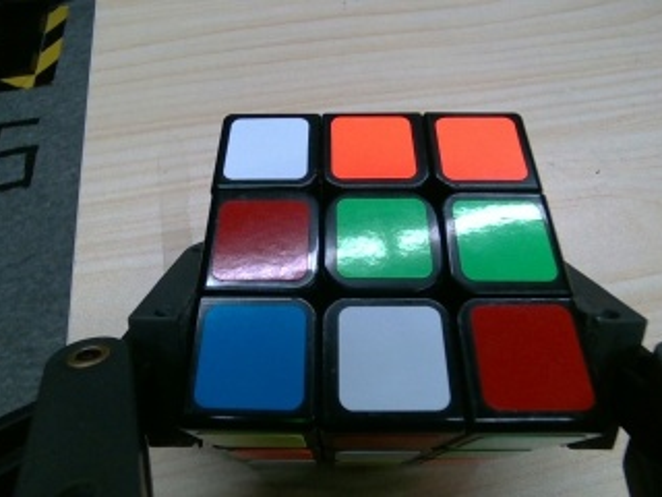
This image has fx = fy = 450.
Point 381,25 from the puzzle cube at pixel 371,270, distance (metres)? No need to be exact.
0.15 meters
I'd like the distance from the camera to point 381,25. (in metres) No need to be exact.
0.19 meters
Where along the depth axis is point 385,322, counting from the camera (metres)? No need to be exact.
0.07 meters
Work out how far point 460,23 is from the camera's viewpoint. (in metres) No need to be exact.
0.19 meters
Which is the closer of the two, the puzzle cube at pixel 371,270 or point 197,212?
the puzzle cube at pixel 371,270
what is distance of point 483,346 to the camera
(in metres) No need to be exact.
0.07 meters
